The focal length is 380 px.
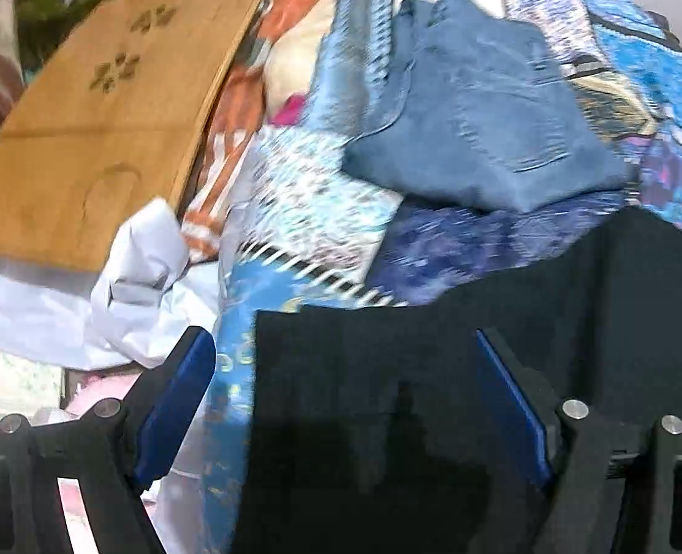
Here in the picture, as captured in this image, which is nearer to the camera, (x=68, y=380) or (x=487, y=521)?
(x=487, y=521)

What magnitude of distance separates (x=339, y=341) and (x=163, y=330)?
174 mm

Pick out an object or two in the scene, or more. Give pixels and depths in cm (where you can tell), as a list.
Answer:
- black pants (667, 337)
- wooden board (113, 125): 33.7 cm
- patchwork bed (646, 81): 33.2 cm

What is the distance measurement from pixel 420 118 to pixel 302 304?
193mm

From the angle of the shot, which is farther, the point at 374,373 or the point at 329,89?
the point at 329,89

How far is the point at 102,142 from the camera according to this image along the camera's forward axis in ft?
1.07

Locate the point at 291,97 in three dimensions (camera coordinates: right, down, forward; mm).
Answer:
(-45, -159, 306)

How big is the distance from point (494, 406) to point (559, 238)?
175 millimetres

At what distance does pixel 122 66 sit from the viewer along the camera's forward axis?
37.5 cm

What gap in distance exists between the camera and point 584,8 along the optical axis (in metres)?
0.41

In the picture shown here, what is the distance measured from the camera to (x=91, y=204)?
0.990 ft

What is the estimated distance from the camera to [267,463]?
161 millimetres

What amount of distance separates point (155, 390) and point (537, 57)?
0.48 m

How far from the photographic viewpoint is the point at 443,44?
1.125 ft

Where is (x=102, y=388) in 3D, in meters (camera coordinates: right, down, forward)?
(-0.232, 0.117, 0.305)

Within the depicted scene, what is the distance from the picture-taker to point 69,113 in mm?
343

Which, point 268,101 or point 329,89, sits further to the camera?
point 268,101

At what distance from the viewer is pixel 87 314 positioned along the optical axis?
34.5cm
